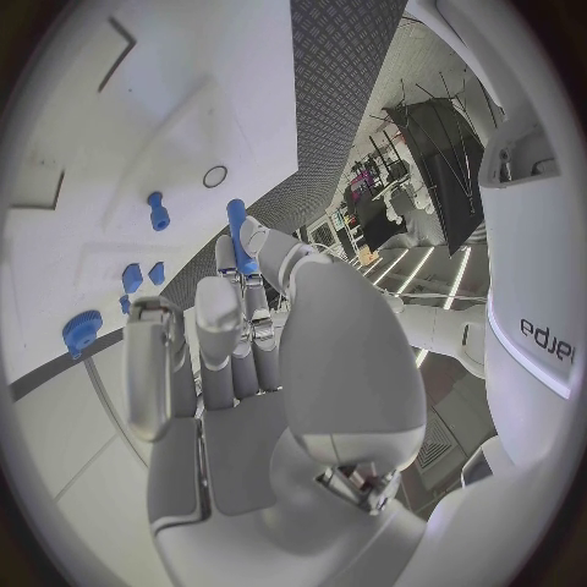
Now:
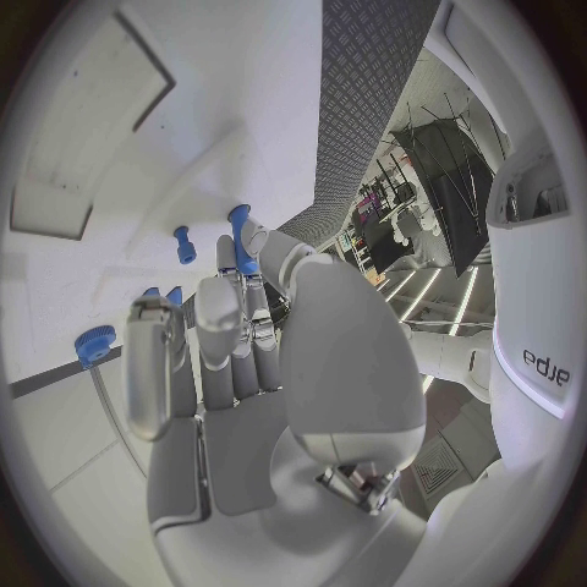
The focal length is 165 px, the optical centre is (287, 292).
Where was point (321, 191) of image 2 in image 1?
[305, 161]
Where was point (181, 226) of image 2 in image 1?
[154, 192]
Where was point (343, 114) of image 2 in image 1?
[322, 71]
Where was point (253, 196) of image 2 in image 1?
[230, 157]
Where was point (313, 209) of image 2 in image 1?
[299, 181]
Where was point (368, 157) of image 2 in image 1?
[355, 122]
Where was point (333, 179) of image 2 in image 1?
[318, 144]
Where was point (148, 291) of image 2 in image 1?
[128, 270]
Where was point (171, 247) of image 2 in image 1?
[146, 216]
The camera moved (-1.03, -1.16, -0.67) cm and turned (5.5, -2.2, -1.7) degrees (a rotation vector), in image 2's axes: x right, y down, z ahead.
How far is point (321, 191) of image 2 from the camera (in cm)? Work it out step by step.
Match in image 1: (305, 161)
Lens distortion: too large to triangulate
Depth ≈ 21.0 cm
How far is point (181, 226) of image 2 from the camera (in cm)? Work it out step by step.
Match in image 1: (154, 192)
Lens distortion: too large to triangulate
Depth ≈ 10.3 cm
